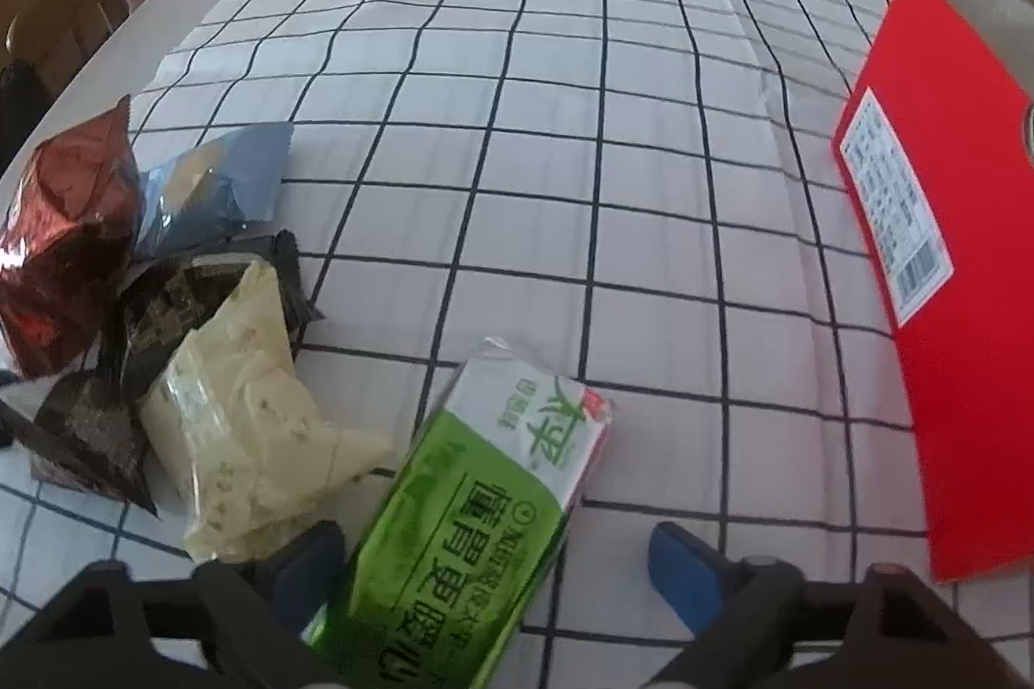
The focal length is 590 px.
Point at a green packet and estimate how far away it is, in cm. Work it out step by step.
Pixel: (467, 527)
Endpoints: (390, 491), (544, 576)
Size in pixels = sqrt((544 - 390)^2 + (576 - 491)^2) = 176 px
Real size ≈ 4.4 cm
Depth = focal length * real size / size in pixels = 590 * 4.4 / 176 = 14.8 cm
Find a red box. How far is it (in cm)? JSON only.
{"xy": [1001, 331], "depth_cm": 12.7}
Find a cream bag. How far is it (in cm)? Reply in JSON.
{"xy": [247, 409], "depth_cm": 13.7}
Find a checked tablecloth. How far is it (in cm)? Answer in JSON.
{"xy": [592, 174], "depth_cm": 22.3}
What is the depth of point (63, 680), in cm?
4.8
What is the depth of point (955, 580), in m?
0.15
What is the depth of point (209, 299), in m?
0.17
